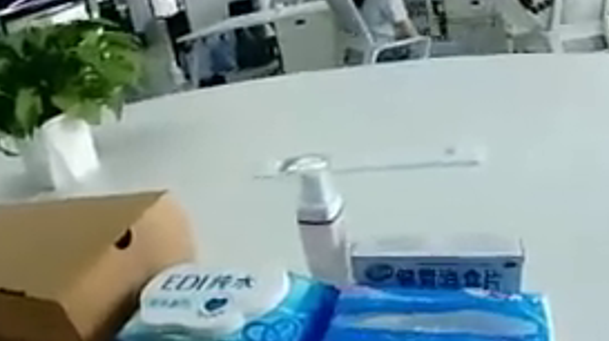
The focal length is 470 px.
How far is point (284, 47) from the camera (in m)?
3.36
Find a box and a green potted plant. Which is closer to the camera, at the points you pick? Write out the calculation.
Box: pixel (469, 261), depth ~ 28.7 cm
Green potted plant: pixel (43, 83), depth ~ 68.5 cm
Compare the depths: 28.7 < 68.5
Closer: box
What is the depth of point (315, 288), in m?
0.30
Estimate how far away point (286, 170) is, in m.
0.62
